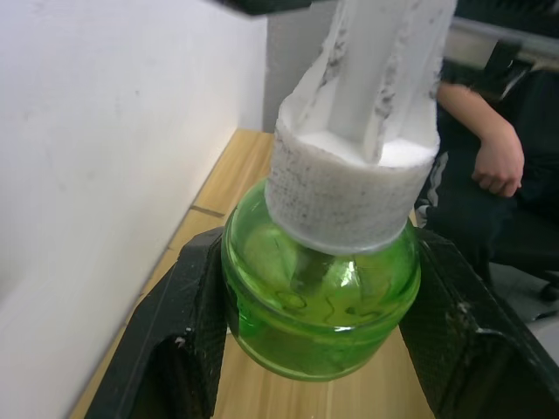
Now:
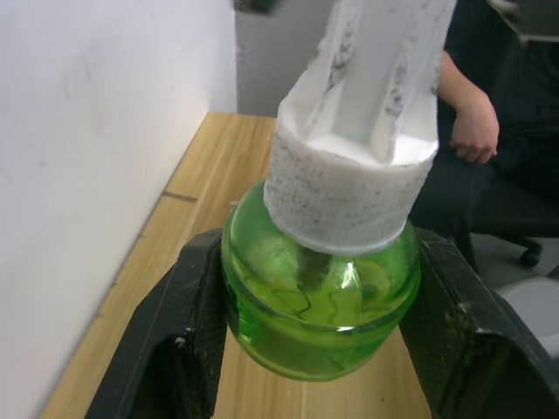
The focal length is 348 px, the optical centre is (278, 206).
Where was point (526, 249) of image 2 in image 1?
[547, 283]
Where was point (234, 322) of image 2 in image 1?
on the gripper
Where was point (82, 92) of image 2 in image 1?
[130, 109]
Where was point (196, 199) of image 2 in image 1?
[222, 214]
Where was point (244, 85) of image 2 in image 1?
[272, 103]
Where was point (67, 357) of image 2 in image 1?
[94, 363]
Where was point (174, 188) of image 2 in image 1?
[202, 203]
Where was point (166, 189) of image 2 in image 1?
[194, 203]
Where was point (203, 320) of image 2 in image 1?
on the gripper
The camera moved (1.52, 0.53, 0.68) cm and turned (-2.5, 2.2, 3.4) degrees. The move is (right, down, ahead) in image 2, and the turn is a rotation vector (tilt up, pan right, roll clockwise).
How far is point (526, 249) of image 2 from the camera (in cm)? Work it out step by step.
Match in image 1: (547, 283)
Lens distortion: small
With the camera's turn undone = (547, 283) rotated by (2.5, -2.2, -3.4) degrees = (528, 250)
Parallax in x = 528 - 526 = 2 px, too small to triangulate
Depth by eye: about 99.6 cm
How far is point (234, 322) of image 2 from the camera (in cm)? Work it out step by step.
Match in image 1: it moves with the camera, so can't triangulate
Depth by eye: about 7.4 cm
